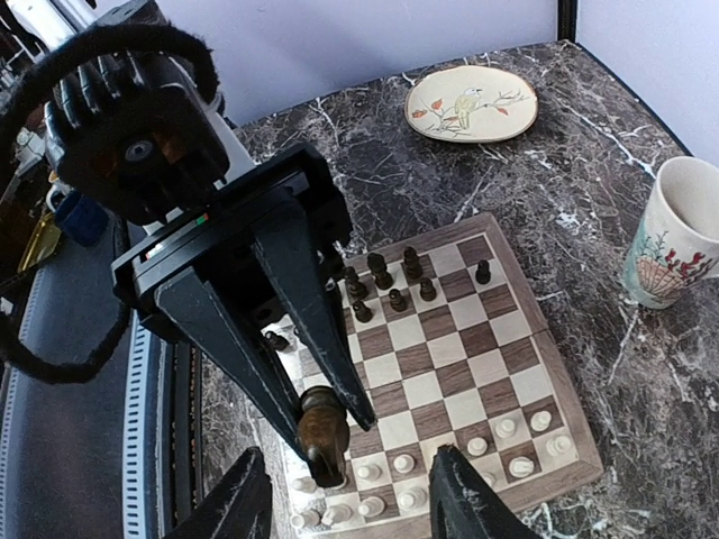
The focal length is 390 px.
What is the depth value of pixel x=183, y=259 in cm? Tell me briefly.
13.1cm, roughly.
which one is more distant pixel x=409, y=346 or pixel x=263, y=188
Tell me briefly.
The farther one is pixel x=409, y=346.
Estimate how far from the lens pixel x=479, y=273 is. Answer in cm. Tell me briefly.
I'd say 35.1cm.
I need to know which of pixel x=187, y=427 and pixel x=321, y=455 is farther from the camera. Tell me briefly.
Pixel x=187, y=427 is deeper.
Please determine how far apart pixel x=409, y=346 and pixel x=263, y=188 are. Answer in cm. Tell me briefly.
Approximately 24.3cm.
What is the depth value of pixel x=522, y=310 in cm? Tell me briefly.
I'd estimate 33.2cm.
